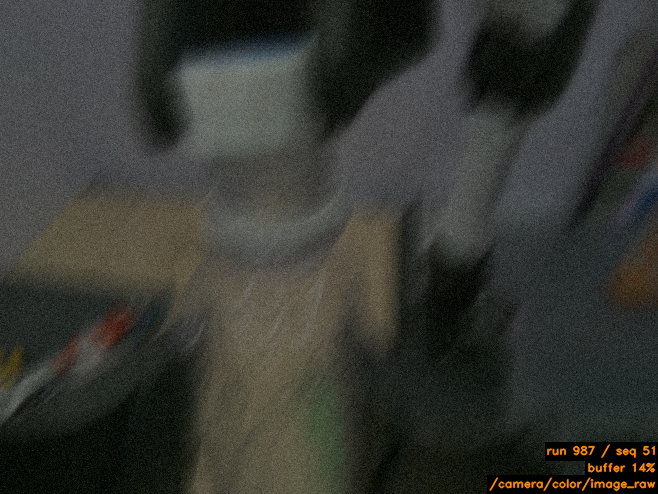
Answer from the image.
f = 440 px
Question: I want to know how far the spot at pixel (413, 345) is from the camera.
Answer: ~67 cm

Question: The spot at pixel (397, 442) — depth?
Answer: ~7 cm

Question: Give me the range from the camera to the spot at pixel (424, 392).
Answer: ~8 cm

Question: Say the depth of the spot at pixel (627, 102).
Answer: ~73 cm

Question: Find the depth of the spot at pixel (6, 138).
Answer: ~75 cm

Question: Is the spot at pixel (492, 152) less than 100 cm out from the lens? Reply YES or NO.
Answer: YES

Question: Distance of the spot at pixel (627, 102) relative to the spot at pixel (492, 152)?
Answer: ~39 cm

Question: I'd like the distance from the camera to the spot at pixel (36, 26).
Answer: ~78 cm

